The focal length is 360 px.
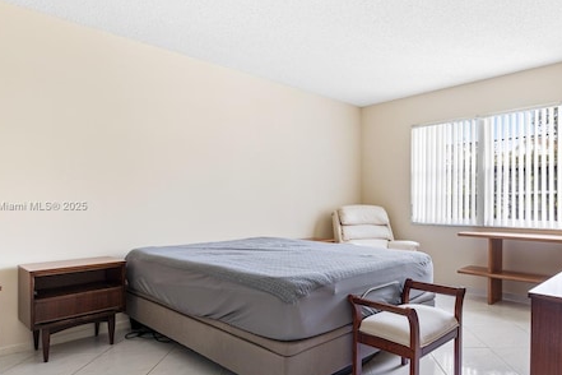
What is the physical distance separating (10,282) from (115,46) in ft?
7.20

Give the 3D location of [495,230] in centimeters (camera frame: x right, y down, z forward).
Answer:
(265, 53, 409)

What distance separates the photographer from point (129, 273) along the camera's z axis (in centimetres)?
343

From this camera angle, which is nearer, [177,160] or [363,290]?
[363,290]

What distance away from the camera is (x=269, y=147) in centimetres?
470

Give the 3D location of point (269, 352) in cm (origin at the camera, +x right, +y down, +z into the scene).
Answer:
(-5, 91, 197)

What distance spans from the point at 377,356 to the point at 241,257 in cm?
133

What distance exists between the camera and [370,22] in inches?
119

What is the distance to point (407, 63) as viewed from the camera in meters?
3.86

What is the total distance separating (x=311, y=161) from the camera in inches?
202

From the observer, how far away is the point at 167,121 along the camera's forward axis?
12.9ft

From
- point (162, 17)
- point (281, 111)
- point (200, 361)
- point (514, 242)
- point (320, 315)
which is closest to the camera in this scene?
point (320, 315)

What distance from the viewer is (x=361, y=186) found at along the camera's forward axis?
19.0 ft

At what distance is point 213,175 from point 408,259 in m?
2.41

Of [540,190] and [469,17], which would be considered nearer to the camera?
[469,17]

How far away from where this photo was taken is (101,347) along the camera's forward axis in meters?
3.14

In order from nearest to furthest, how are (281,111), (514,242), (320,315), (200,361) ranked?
(320,315), (200,361), (514,242), (281,111)

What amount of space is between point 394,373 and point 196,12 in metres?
3.14

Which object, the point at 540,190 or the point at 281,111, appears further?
the point at 281,111

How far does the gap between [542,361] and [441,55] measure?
3.24 m

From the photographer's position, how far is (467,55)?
140 inches

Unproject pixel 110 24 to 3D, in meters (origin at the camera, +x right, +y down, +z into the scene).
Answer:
(-1.45, -1.40, 3.46)

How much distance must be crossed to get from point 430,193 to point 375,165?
3.43 ft
